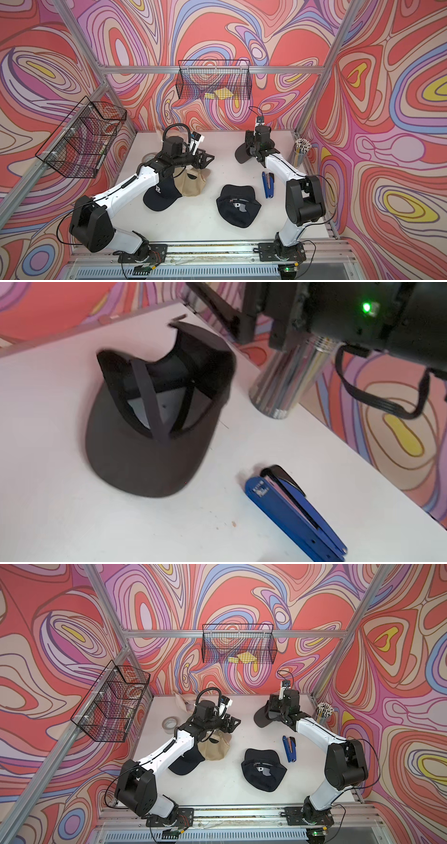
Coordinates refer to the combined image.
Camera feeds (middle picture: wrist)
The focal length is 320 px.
Camera distance of the dark grey cap near (148, 456)?
Answer:
Around 402 millimetres.
What depth would a depth sensor at the camera report for the point at (248, 489)?
Answer:
It's roughly 457 millimetres from the lens.
Please report the distance between the lens and the point at (127, 424).
Answer:
412 millimetres or so.
Would you say the point at (130, 396) is behind the point at (414, 331), depth-wise, from the camera's view?
Answer:
Yep
Farther one, the point at (230, 489) or the point at (326, 304)?
Answer:
The point at (230, 489) is further away.
What's the distance to the point at (13, 296) from the camera position?
Answer:
Estimated at 443 millimetres.
